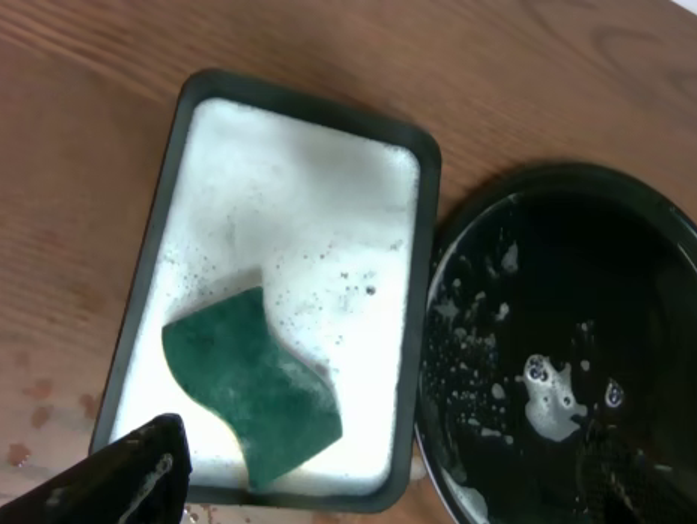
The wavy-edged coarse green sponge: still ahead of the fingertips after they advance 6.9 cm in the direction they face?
Yes

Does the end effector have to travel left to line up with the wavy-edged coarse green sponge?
Yes

